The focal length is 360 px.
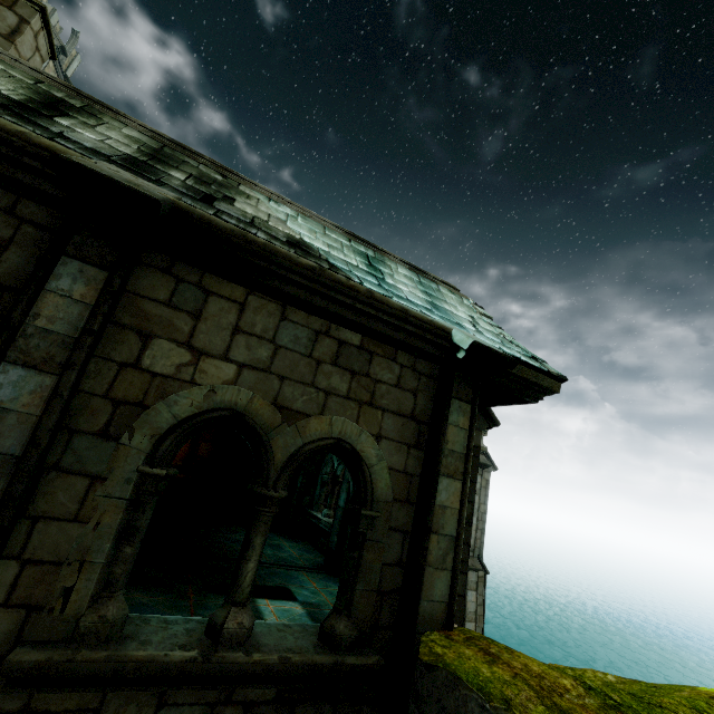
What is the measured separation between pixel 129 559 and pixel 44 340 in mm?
1790

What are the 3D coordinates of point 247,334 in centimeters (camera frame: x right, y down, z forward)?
(-106, -22, 343)

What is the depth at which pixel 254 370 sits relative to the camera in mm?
3398

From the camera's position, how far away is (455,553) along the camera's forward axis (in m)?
3.82

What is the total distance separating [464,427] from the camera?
420 cm

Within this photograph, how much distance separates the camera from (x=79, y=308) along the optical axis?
9.03ft

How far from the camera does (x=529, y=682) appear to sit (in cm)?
286

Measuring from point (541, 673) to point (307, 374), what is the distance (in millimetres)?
3317

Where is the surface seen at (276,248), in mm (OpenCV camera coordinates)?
(-781, -1051, 3449)

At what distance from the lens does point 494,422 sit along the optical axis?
24.2ft

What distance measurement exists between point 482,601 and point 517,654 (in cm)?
1680

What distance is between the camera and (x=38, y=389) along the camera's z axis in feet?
8.38

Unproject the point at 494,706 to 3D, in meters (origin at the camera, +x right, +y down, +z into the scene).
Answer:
(0.98, 2.48, 2.53)

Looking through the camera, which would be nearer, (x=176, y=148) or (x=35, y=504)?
(x=35, y=504)

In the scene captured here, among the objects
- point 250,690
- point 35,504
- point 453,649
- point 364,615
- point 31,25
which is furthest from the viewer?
point 31,25

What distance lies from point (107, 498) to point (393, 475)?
8.43 feet

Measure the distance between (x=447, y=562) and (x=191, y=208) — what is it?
14.1 ft

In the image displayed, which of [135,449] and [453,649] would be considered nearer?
[135,449]

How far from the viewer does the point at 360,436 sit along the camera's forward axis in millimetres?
3758

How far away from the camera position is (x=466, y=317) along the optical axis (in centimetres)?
569

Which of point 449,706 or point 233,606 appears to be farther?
point 233,606

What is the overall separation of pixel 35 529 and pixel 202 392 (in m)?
1.43

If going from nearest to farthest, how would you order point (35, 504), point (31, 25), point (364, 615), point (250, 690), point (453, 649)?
1. point (35, 504)
2. point (250, 690)
3. point (453, 649)
4. point (364, 615)
5. point (31, 25)
